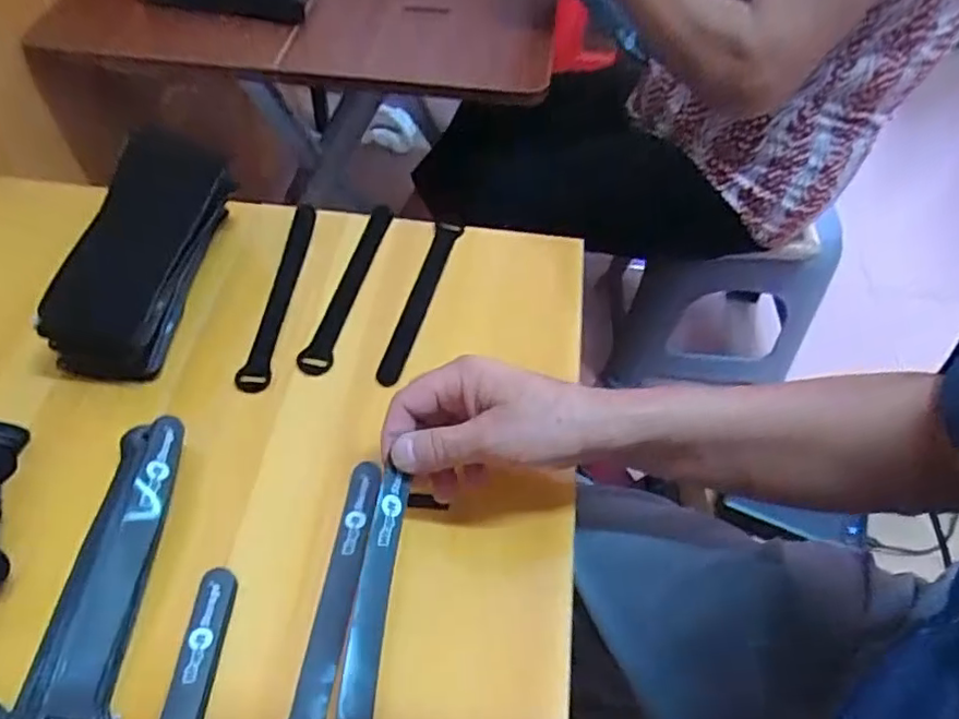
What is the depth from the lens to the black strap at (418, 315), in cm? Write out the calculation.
Opposite edges: (450, 227), (382, 386)
Physical size parallel to the image plane ≈ 14.4 cm
Size in pixels = √((450 - 382)² + (386 - 227)²) = 173 px
Focal length ≈ 640 px
Depth = focal length × physical size / size in pixels = 640 × 14.4 / 173 = 53.3 cm
